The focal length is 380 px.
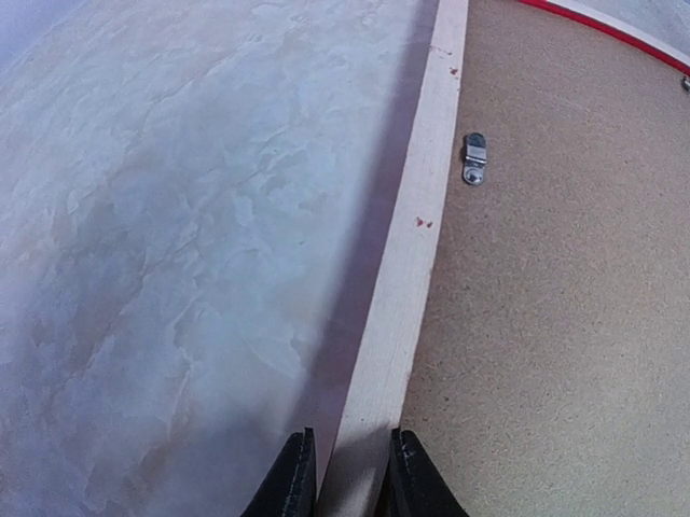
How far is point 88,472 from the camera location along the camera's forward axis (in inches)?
4.11

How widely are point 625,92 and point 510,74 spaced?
2.96 inches

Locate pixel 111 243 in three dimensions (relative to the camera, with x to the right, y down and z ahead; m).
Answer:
(-0.098, -0.006, 0.138)

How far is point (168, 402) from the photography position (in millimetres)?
116

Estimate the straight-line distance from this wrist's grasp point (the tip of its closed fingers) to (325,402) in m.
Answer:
0.024

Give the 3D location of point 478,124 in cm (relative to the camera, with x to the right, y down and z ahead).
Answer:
(5.8, -5.9, 15.4)

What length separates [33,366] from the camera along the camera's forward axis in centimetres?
11.9

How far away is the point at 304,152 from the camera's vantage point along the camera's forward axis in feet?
0.496

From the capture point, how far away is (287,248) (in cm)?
13.6

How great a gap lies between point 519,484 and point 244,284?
0.116 meters

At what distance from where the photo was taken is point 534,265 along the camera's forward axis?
0.128m

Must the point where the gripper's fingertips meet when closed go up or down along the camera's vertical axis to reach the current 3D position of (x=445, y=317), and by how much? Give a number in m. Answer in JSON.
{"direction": "up", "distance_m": 0.031}

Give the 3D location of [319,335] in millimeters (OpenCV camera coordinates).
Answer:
(-9, 25, 124)

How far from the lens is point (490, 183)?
0.142 metres

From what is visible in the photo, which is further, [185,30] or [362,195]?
[185,30]

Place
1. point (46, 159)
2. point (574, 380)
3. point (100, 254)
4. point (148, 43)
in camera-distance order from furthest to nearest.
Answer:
point (148, 43) > point (46, 159) > point (100, 254) > point (574, 380)

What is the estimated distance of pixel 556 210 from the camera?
0.445 ft

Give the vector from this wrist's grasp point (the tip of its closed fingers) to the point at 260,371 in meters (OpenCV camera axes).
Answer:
(-0.029, -0.014, 0.026)

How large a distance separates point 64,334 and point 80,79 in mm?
166

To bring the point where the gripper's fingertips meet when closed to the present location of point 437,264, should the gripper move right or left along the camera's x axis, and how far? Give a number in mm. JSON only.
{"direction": "right", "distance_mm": 31}

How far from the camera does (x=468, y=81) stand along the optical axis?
0.165 m

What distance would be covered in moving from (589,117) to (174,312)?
0.673ft

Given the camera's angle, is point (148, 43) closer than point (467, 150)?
No

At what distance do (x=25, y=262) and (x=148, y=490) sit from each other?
0.120m

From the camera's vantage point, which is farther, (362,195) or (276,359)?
(362,195)

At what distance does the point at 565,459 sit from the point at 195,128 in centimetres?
19.9

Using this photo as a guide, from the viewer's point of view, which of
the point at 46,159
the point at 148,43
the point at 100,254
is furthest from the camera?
the point at 148,43
